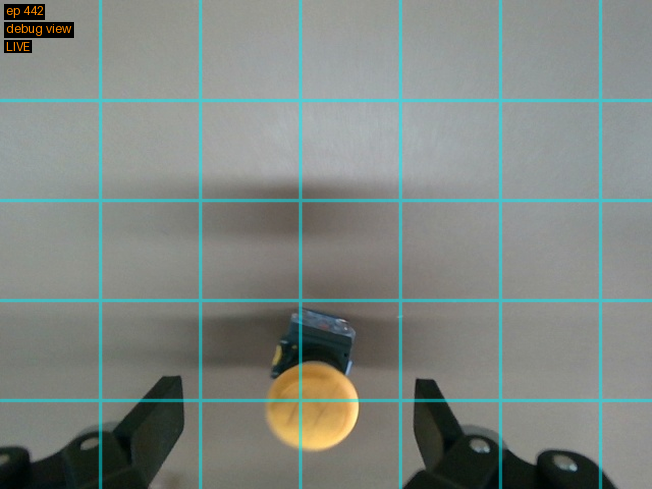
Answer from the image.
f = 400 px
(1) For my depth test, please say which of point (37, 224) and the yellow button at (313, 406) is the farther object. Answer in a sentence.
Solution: Point (37, 224) is the more distant one.
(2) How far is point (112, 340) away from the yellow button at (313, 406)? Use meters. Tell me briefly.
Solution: Around 0.148 m.
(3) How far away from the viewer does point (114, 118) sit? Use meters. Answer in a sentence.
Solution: The depth is 0.216 m.
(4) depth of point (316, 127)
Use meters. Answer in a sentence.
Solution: It's about 0.217 m away.
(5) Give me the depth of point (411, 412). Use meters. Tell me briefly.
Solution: 0.247 m or so.
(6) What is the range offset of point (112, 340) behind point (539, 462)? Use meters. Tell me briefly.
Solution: Roughly 0.140 m farther from the camera.
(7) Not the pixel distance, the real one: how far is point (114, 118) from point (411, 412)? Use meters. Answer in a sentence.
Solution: They're about 0.246 m apart.
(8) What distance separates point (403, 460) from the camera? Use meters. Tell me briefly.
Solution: Roughly 0.253 m.
